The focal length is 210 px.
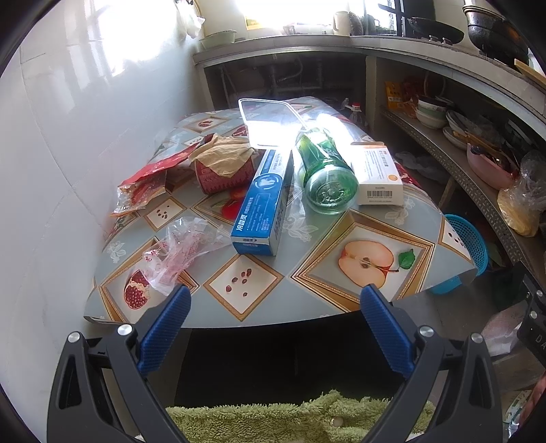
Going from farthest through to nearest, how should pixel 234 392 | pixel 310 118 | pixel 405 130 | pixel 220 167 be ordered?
pixel 405 130, pixel 310 118, pixel 220 167, pixel 234 392

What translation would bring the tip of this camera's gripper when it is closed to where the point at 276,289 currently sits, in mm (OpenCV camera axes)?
(3, 29, 86)

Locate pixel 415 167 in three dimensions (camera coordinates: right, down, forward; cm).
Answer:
(85.4, -37.8, 101.6)

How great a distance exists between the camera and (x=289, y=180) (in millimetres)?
326

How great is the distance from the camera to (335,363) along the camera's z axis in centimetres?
17.5

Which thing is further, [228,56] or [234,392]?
[228,56]

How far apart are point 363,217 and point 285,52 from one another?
3.946 ft

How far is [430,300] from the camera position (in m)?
0.573

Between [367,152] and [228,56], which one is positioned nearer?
[367,152]

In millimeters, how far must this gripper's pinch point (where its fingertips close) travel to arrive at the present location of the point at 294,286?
92

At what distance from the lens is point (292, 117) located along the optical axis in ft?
1.175

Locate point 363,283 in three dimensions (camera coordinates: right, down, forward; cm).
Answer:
(9.7, 5.8, 20.5)

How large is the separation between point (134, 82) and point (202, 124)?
292 mm

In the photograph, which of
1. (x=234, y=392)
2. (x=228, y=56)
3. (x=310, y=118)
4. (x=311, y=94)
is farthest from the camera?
(x=311, y=94)

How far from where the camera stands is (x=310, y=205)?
0.877 ft

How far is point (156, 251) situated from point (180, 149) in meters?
0.374

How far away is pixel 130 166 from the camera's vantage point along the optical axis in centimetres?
44.1

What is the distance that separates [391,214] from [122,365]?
31.0 centimetres

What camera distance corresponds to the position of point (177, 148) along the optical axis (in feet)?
1.645

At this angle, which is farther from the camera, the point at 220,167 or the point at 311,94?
the point at 311,94

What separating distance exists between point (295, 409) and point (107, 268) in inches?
13.15

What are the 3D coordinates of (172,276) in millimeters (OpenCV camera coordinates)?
(-121, 56, 225)

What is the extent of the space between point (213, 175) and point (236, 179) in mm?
37

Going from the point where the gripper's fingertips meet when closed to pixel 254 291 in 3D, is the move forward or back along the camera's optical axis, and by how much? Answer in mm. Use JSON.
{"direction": "forward", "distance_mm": 88}

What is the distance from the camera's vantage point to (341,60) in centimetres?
109.8

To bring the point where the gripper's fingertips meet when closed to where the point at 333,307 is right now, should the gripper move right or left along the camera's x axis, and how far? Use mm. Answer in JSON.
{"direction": "right", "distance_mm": 61}

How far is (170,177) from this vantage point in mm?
410
